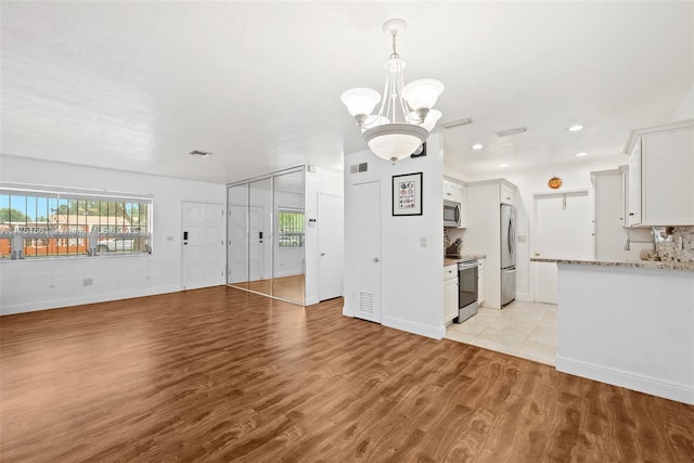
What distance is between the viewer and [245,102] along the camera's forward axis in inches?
113

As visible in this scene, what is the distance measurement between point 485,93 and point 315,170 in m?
3.39

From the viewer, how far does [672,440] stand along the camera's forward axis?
1909 mm

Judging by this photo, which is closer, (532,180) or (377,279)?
(377,279)

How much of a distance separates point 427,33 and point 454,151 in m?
2.97

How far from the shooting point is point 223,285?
7512 millimetres

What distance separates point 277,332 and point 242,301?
2.09 metres

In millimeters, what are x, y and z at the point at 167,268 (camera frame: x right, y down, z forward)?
(-4021, 826, 6613)

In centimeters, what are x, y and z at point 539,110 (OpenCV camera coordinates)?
(197, -124, 302)

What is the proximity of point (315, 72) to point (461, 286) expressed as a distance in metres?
3.49

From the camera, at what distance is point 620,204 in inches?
162

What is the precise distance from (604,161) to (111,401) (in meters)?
7.23

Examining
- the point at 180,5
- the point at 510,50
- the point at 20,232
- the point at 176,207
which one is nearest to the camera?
the point at 180,5

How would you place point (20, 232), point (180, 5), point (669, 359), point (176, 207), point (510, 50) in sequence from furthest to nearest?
point (176, 207) > point (20, 232) > point (669, 359) > point (510, 50) > point (180, 5)

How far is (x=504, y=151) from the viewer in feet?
14.9

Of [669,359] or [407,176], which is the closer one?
[669,359]

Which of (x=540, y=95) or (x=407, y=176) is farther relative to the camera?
(x=407, y=176)

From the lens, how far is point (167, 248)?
21.7ft

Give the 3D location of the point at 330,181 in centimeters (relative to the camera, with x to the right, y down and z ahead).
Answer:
(-33, -98, 582)

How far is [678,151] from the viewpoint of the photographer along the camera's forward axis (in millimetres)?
2371

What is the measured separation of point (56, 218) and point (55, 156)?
122 cm

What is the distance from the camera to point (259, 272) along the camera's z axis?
7098 millimetres

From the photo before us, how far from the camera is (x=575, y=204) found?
5316 millimetres
